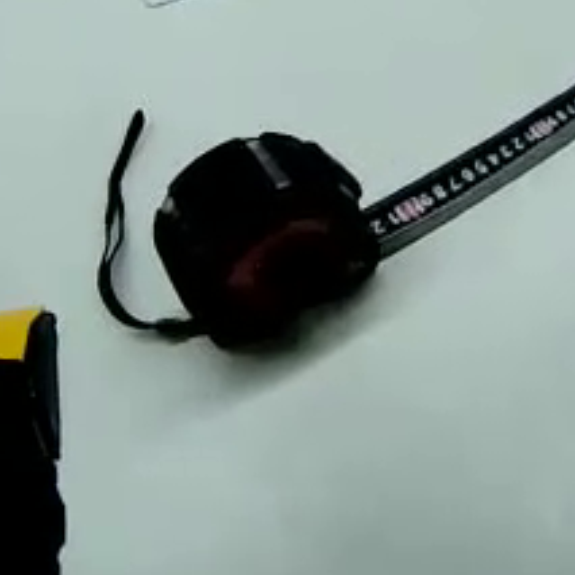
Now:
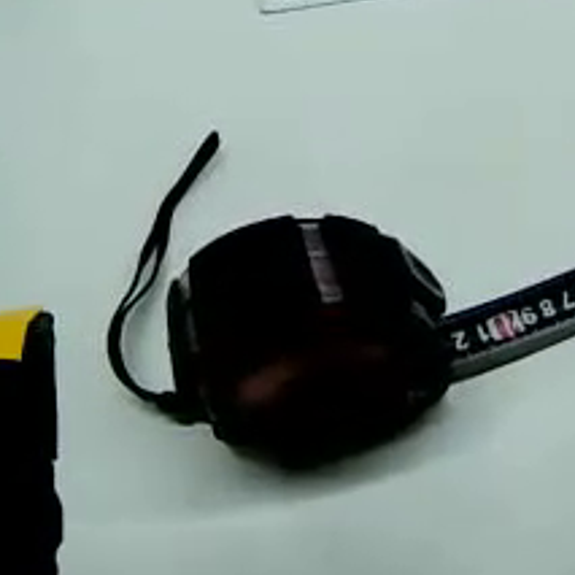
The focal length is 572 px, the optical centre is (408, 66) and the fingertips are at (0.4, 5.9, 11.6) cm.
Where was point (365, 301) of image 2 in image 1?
[306, 186]
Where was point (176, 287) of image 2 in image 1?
[162, 214]
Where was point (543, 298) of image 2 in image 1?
[435, 184]
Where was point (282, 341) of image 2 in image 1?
[251, 234]
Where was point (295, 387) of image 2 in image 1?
[264, 267]
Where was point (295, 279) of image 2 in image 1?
[254, 176]
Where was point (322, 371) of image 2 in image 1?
[282, 249]
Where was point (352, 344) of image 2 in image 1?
[302, 221]
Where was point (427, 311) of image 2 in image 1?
[352, 193]
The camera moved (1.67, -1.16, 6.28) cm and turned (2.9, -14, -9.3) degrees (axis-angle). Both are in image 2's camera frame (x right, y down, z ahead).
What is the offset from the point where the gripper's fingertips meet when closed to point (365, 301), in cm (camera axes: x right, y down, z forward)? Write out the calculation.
Match in image 1: (306, 186)
Lens distortion: too large to triangulate
Depth by eye ≈ 14.1 cm
Right of the camera ≈ -1.1 cm
Down from the camera ≈ 6.2 cm
From the fingertips = (right, down, depth) - fingertips = (-1.1, 6.2, 14.1) - (0.4, 5.9, 11.6) = (-1.5, 0.3, 2.5) cm
Between the fingers? no
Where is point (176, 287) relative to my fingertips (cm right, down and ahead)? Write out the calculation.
Match in image 1: (162, 214)
Lens distortion: noticeable, but triangulation still works here
With the camera's turn undone = (162, 214) rotated by (-2.9, 14, 9.3) degrees = (291, 205)
Parallax in x = 291 - 176 = 115 px
Pixels from centre = 291 - 408 = -117 px
Depth = (focal length × move right - pixels from centre × move ahead) / parallax = (572 × 1.67 - (-117) × 6.28) / 115 = (955.24 - (-734.76)) / 115 = 1690 / 115 = 14.7 cm
Right of the camera ≈ -6.7 cm
Down from the camera ≈ 6.4 cm
From the fingertips = (right, down, depth) - fingertips = (-6.7, 6.4, 14.7) - (0.4, 5.9, 11.6) = (-7.1, 0.5, 3.1) cm
Between the fingers? no
